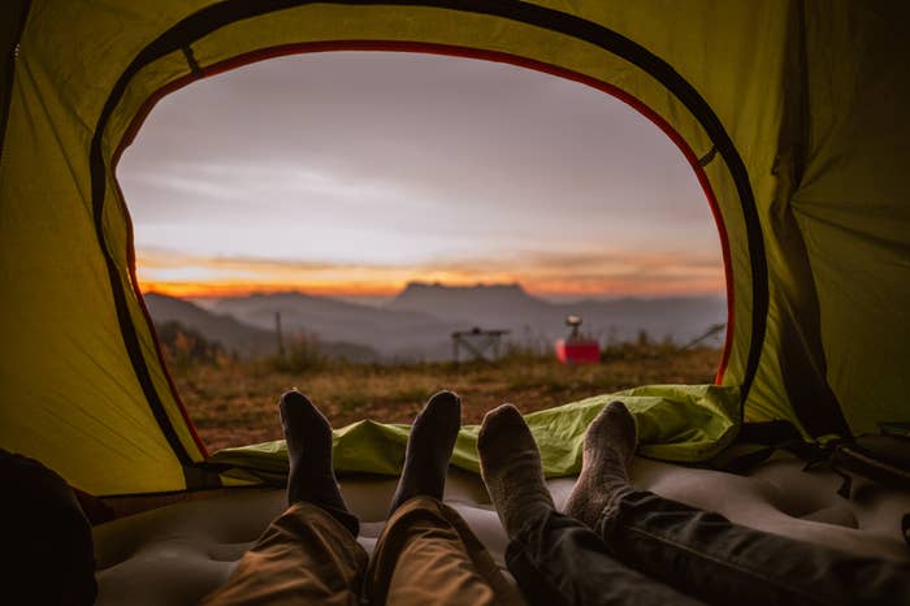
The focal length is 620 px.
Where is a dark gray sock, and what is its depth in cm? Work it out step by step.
Location: (311, 458)
Edge pixels: (289, 392), (352, 533)
Apparent size = sqrt((352 - 289)**2 + (533 - 392)**2) = 154 px
True size ~ 25.0 cm
Depth = focal length * true size / apparent size = 620 * 25.0 / 154 = 100.6 cm
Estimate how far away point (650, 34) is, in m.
1.069
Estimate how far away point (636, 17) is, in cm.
105.3
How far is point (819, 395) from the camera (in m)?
1.133
